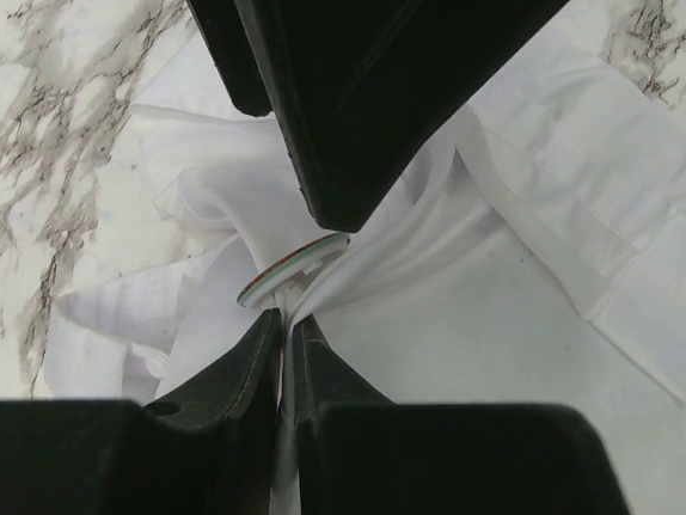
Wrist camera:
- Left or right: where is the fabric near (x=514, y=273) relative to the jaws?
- right
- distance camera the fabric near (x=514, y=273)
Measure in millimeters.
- ~238 millimetres
